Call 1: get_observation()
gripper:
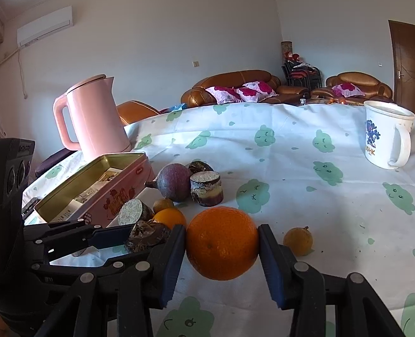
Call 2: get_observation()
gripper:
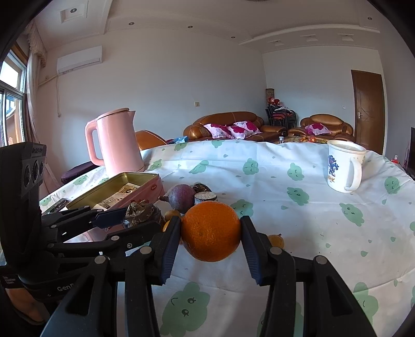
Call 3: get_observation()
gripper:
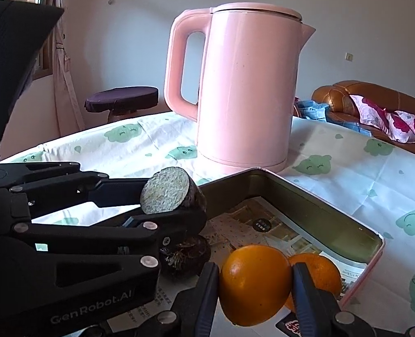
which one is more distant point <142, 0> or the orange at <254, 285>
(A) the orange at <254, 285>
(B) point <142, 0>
(B)
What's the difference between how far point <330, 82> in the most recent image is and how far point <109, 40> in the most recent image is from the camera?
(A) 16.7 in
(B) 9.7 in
(A)
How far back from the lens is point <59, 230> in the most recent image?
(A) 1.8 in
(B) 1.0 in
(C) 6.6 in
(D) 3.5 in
(D)
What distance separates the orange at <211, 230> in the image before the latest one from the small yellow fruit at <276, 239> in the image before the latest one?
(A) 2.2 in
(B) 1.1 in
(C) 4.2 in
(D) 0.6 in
(C)
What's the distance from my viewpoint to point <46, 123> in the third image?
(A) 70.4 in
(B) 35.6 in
(A)
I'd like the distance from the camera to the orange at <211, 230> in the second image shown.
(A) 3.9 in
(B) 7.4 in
(A)
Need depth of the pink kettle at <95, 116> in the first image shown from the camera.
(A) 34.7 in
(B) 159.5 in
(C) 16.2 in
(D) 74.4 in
(C)
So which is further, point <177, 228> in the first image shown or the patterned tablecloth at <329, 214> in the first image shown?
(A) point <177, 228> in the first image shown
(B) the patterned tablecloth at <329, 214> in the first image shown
(B)
